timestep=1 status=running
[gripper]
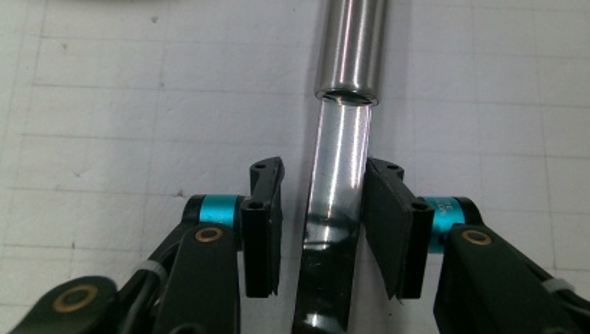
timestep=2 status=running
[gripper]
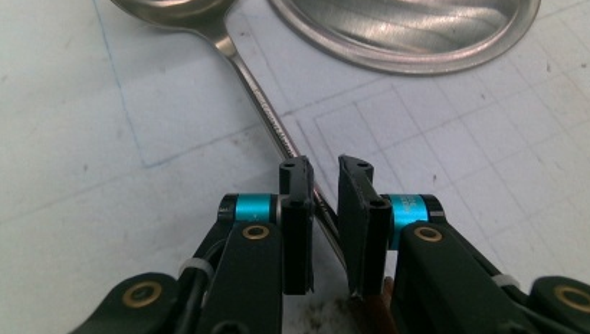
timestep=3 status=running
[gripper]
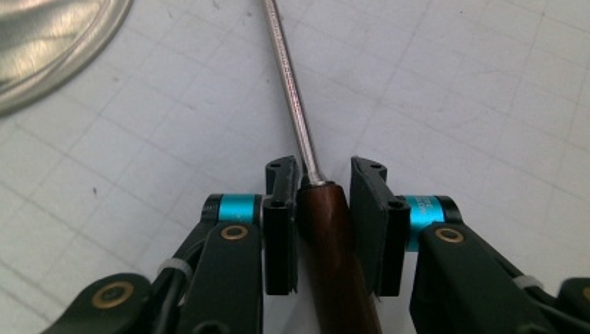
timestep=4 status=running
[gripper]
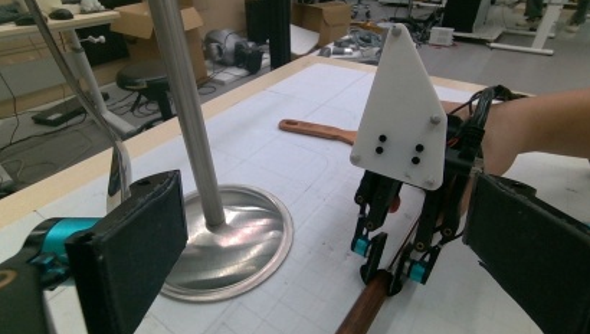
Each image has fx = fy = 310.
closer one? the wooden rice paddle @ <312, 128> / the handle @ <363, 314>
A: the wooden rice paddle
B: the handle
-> B
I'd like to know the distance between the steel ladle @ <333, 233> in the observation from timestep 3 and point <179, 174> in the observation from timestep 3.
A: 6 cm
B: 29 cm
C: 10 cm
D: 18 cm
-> A
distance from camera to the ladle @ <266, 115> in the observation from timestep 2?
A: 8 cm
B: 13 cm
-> B
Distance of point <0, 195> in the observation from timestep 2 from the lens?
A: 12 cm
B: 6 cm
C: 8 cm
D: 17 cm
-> A
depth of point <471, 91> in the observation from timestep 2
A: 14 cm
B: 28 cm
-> A
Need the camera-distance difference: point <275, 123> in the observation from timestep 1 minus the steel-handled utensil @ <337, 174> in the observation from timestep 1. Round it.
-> 3 cm
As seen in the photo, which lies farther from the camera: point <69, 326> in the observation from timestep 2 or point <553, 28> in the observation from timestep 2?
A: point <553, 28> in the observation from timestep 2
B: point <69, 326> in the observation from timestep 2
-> A
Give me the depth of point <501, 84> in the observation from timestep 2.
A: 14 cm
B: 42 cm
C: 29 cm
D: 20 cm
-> A
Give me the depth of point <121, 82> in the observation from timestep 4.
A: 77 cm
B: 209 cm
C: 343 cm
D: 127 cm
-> D
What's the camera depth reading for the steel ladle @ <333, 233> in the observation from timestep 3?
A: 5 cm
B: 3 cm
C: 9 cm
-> C
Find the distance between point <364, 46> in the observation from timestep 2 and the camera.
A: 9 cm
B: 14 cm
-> B
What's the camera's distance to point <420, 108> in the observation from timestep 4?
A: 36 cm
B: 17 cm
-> B
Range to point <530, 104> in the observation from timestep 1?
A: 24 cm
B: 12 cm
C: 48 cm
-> B
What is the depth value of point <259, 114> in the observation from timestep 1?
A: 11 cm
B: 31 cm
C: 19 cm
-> A
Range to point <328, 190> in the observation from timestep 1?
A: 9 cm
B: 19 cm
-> A
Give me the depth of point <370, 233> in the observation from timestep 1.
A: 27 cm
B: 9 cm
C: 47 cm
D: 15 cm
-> B
